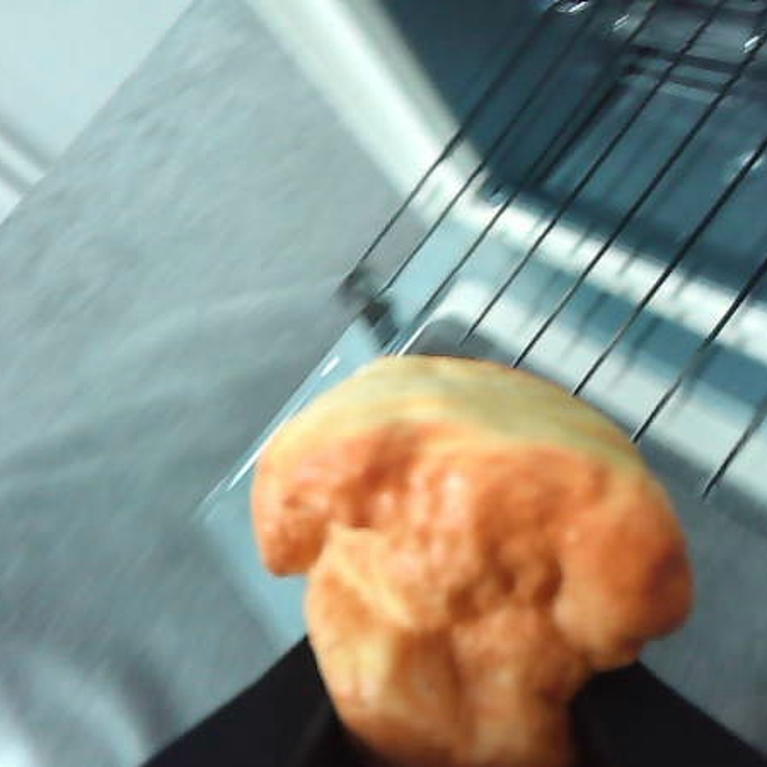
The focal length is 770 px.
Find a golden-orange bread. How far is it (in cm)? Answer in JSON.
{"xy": [484, 537], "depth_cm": 7.4}
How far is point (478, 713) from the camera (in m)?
0.07
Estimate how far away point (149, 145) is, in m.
0.59
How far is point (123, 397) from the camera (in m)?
0.46
